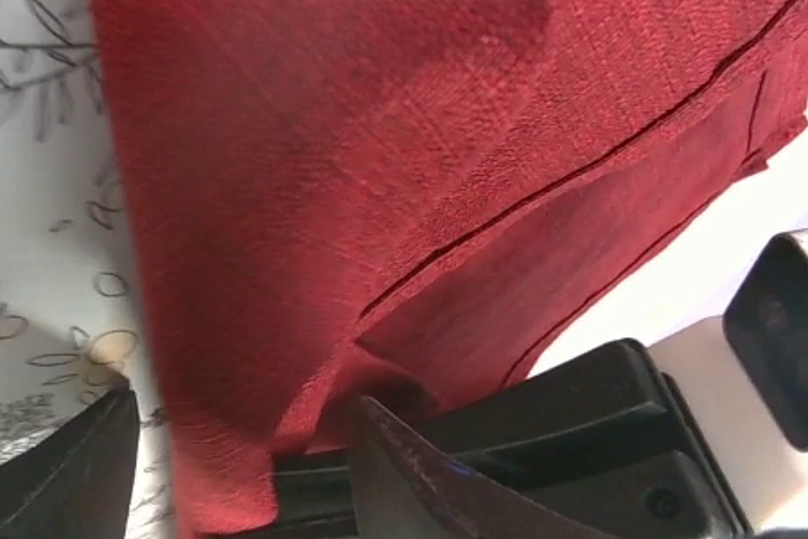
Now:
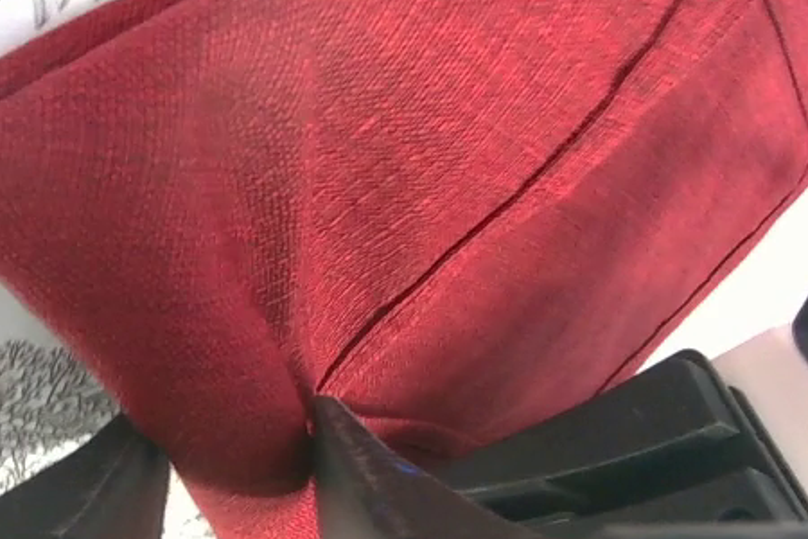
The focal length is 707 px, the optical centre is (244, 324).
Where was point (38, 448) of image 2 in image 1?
out of view
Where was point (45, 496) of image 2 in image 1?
on the gripper
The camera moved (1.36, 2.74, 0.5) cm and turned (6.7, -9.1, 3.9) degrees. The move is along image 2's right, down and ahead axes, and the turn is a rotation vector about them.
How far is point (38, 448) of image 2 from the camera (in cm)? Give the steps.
In image 1: out of view, so can't triangulate
Estimated depth ≈ 14.1 cm
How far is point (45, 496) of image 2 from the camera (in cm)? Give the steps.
In image 1: it moves with the camera, so can't triangulate
Estimated depth ≈ 8.9 cm
